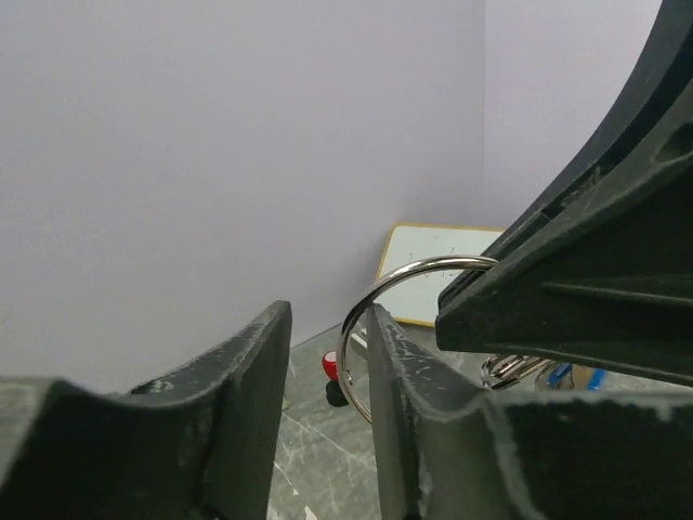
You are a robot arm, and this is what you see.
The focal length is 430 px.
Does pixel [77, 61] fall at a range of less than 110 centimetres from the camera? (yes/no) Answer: Yes.
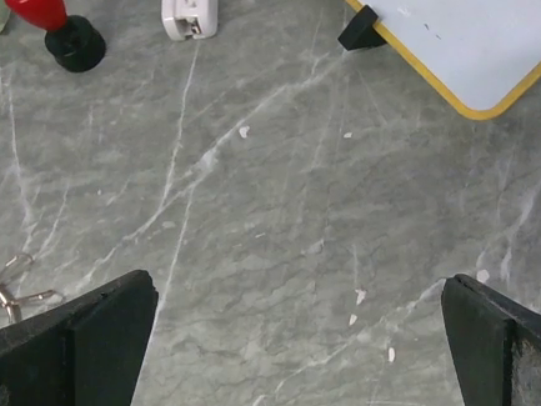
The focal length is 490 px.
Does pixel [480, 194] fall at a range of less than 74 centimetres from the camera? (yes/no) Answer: Yes.
